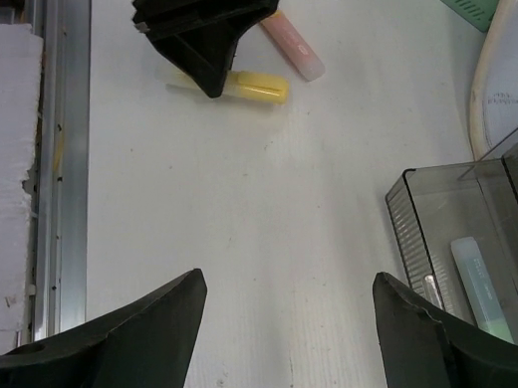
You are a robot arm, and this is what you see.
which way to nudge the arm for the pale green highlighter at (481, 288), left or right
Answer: right
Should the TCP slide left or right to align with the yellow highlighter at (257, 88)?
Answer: left
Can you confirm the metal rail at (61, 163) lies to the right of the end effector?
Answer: no
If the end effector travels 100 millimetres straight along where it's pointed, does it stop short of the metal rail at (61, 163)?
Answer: yes
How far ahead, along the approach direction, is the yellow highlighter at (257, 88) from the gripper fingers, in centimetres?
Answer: about 24.8 centimetres
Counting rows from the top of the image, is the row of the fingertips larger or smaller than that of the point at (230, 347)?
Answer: smaller
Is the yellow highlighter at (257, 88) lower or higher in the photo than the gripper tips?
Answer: higher
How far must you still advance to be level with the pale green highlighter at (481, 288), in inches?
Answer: about 4.2 inches
